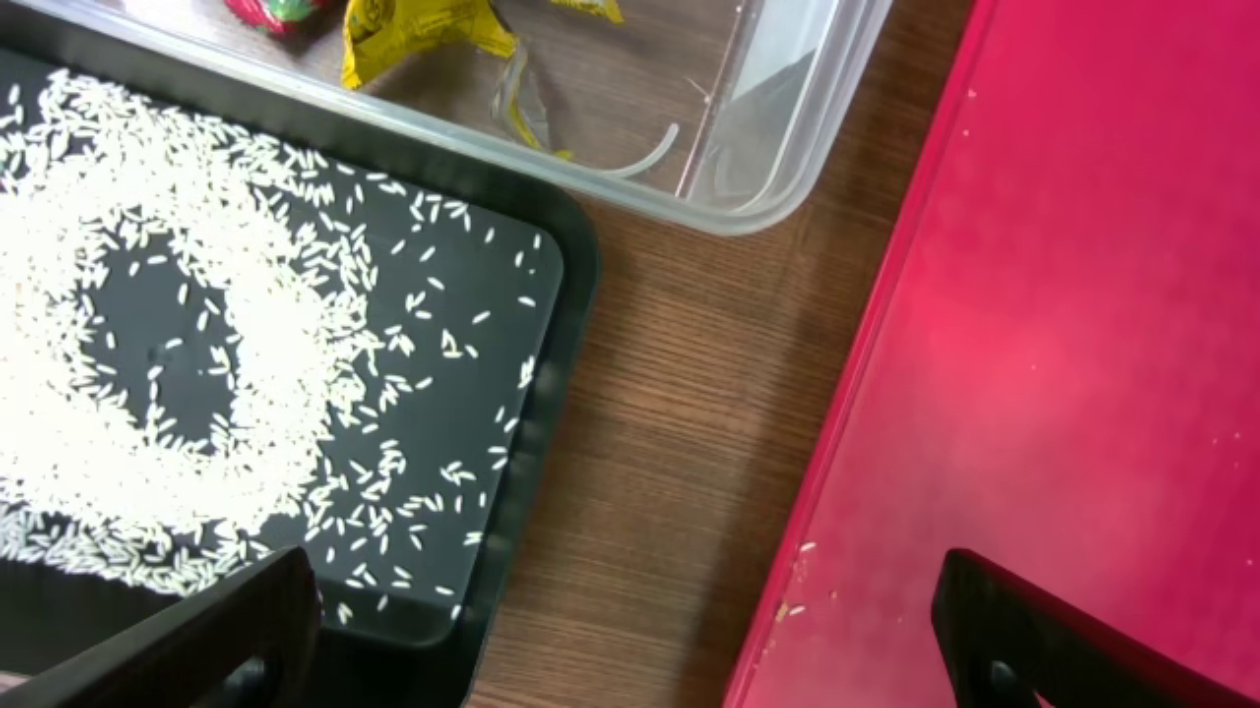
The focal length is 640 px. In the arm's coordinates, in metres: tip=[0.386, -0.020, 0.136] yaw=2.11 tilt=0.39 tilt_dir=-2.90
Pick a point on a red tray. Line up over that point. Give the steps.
Red tray: pixel (1038, 441)
Spot straight below the gripper: (583, 412)
Offset right in the picture ≈ 0.188 m
Offset up in the picture ≈ -0.015 m
Picture right, in the arm's axes = (cos(yaw), sin(yaw)) = (cos(2.11), sin(2.11)) = (-0.513, 0.858)
Picture up, in the arm's axes = (-sin(yaw), cos(yaw)) = (-0.858, -0.513)
Move = offset right * picture right + offset up * picture up = 0.188 * (-0.513, 0.858) + (-0.015) * (-0.858, -0.513) = (-0.084, 0.169) m
Target = tip + move = (0.386, -0.020) + (-0.084, 0.169) = (0.302, 0.149) m
Length of the move = sqrt((-0.084)^2 + 0.169^2) = 0.189 m
Lined up to begin with (within 0.02 m)? 0.189 >= 0.02, so no
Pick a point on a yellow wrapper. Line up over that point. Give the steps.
Yellow wrapper: pixel (382, 36)
Spot straight below the gripper: (583, 412)
Offset right in the picture ≈ -0.058 m
Offset up in the picture ≈ 0.115 m
Picture right, in the arm's axes = (cos(yaw), sin(yaw)) = (cos(2.11), sin(2.11)) = (-0.513, 0.858)
Picture up, in the arm's axes = (-sin(yaw), cos(yaw)) = (-0.858, -0.513)
Move = offset right * picture right + offset up * picture up = -0.058 * (-0.513, 0.858) + 0.115 * (-0.858, -0.513) = (-0.069, -0.109) m
Target = tip + move = (0.386, -0.020) + (-0.069, -0.109) = (0.317, -0.129) m
Length of the move = sqrt((-0.069)^2 + (-0.109)^2) = 0.129 m
Lined up to begin with (within 0.02 m)? 0.129 >= 0.02, so no
